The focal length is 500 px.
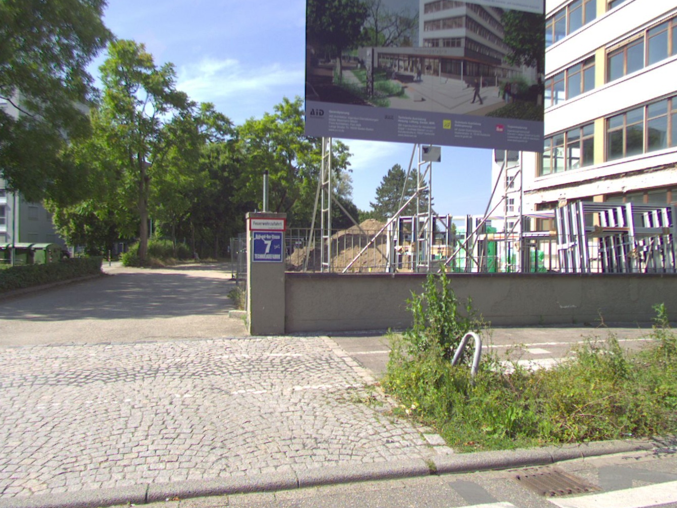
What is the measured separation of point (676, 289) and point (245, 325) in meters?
8.75

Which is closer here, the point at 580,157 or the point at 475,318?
the point at 475,318

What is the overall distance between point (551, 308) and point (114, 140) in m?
27.7

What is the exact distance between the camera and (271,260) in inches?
323

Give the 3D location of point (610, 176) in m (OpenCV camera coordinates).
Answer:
(14.69, -4.08, 27.36)

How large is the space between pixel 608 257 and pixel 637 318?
97.2 inches

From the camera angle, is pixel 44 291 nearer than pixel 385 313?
No

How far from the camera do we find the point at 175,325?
9.06m

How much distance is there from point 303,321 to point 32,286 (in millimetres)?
11549

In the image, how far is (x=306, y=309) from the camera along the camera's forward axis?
8465 millimetres

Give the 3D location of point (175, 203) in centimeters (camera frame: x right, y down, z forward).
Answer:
(-1187, -355, 3634)

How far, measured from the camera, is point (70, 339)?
25.0ft

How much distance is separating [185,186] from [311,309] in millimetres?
32382

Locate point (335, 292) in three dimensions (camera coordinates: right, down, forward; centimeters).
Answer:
(-5, 64, 864)

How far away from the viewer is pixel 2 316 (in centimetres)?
1005

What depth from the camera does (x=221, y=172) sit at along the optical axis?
4486 cm

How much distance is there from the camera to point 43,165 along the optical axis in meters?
17.5

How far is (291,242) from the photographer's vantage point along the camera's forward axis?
8.55m

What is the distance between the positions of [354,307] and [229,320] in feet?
8.70

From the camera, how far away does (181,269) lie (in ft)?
111

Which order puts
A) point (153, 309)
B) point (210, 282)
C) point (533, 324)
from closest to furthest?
1. point (533, 324)
2. point (153, 309)
3. point (210, 282)

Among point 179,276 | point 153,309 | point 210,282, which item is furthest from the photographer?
point 179,276

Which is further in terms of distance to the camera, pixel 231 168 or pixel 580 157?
pixel 231 168
